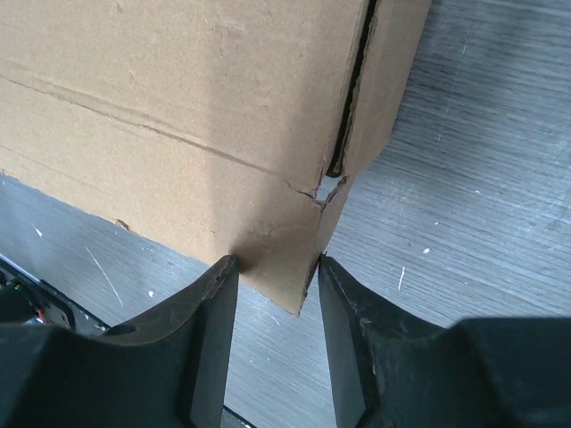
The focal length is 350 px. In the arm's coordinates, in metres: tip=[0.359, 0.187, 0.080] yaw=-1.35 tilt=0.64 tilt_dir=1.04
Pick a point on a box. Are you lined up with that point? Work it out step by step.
Box: pixel (191, 122)
Spot straight below the gripper: (275, 259)
Error right in the image ≈ -0.022 m
Error up in the image ≈ 0.058 m
Image right, in the arm's axes = (cos(yaw), sin(yaw)) = (cos(-1.35), sin(-1.35)) = (0.219, -0.976)
Image up, in the arm's axes = (-sin(yaw), cos(yaw)) = (0.976, 0.219)
Move = error right · image right + error up · image up = -0.022 · (0.219, -0.976) + 0.058 · (0.976, 0.219) = (0.052, 0.034) m
New position = tip + move = (0.359, 0.187) + (0.052, 0.034) = (0.411, 0.221) m
Length of the move = √(0.052² + 0.034²) = 0.062 m
Lined up (within 0.02 m)? 0.062 ≥ 0.02, so no
